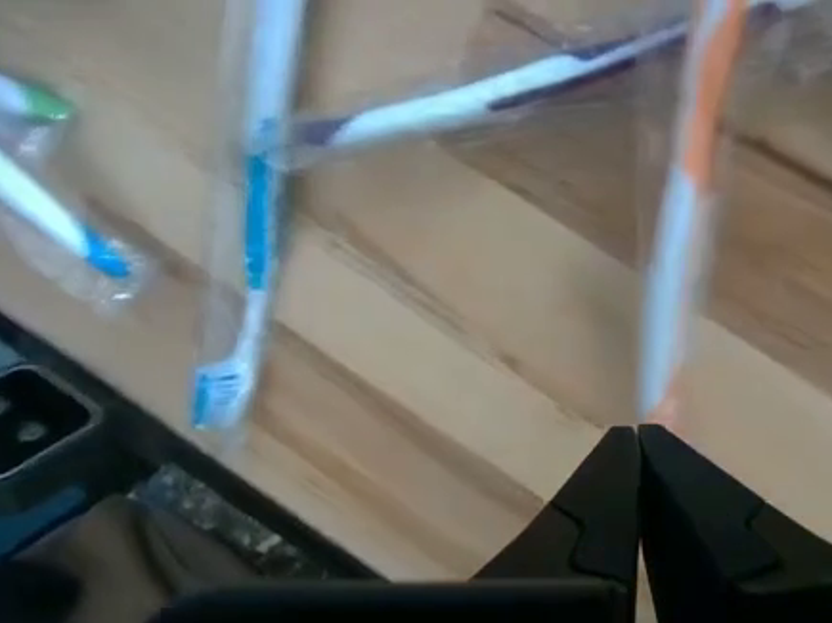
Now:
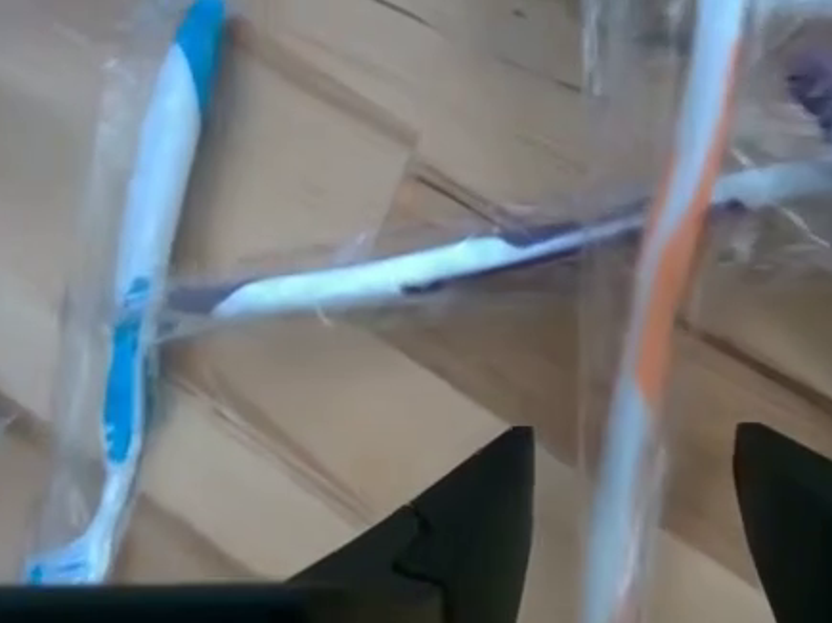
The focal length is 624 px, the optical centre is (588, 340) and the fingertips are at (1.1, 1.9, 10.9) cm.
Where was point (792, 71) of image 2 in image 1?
out of view
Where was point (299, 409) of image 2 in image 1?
[404, 234]
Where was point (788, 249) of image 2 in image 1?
[820, 47]
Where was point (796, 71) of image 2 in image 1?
out of view
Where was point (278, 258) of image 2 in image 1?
[382, 91]
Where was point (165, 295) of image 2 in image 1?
[289, 131]
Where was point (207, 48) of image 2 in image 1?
out of view
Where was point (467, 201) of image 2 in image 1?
[540, 28]
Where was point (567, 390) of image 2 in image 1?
[628, 195]
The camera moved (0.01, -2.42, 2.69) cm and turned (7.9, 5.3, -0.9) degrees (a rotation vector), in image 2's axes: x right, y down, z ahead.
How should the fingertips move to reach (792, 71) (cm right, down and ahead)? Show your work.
Match in image 1: out of view, so can't triangulate
Estimated depth ≈ 9.6 cm
Right of the camera = (x - centre x) * depth / focal length = (792 - 588) * 9.6 / 624 = 3.1 cm
Down from the camera = (y - centre y) * depth / focal length = (71 - 340) * 9.6 / 624 = -4.1 cm
Offset = (right, down, depth) - fingertips = (3.1, -4.1, 9.6) - (1.1, 1.9, 10.9) = (2.0, -6.0, -1.3) cm
Between the fingers? no
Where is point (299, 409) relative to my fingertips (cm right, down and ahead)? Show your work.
Match in image 1: (404, 234)
Lens distortion: small
Without the rotation = (404, 234) rotated by (-7.9, -5.3, 0.9) degrees = (343, 316)
Disparity in y = 316 - 409 = -93 px
Pixels from centre = 316 - 340 = -24 px
Depth = (focal length * move down - pixels from centre * move ahead) / disparity = (624 * (-2.42) - (-24) * 2.69) / (-93) = (-1510.08 - (-64.56)) / (-93) = -1445.52 / (-93) = 15.5 cm
Right of the camera = (x - centre x) * depth / focal length = (299 - 588) * 15.5 / 624 = -7.2 cm
Down from the camera = (y - centre y) * depth / focal length = (409 - 340) * 15.5 / 624 = 1.7 cm
Offset = (right, down, depth) - fingertips = (-7.2, 1.7, 15.5) - (1.1, 1.9, 10.9) = (-8.3, -0.2, 4.6) cm
Between the fingers? no
